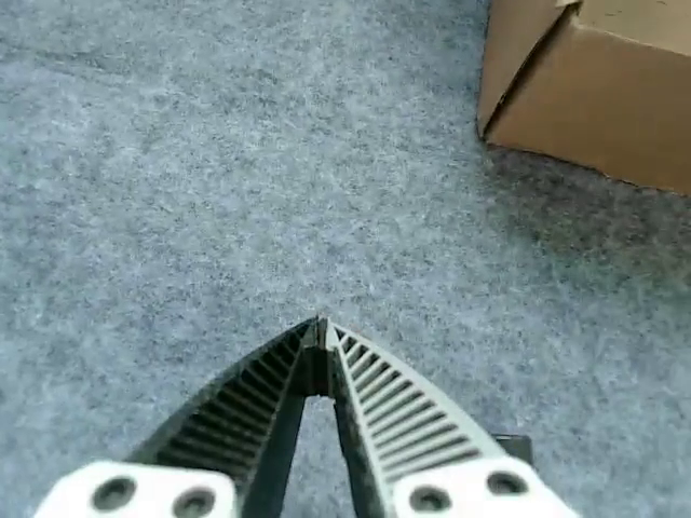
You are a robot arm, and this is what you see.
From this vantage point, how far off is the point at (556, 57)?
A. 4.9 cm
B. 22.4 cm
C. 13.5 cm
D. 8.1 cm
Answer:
C
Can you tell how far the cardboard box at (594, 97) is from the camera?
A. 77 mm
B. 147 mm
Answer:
B
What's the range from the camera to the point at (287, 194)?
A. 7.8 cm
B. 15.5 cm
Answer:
B
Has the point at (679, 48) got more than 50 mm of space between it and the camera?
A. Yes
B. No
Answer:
A
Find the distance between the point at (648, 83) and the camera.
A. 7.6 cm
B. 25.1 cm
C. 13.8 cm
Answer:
C
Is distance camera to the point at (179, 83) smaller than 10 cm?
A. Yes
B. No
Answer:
B
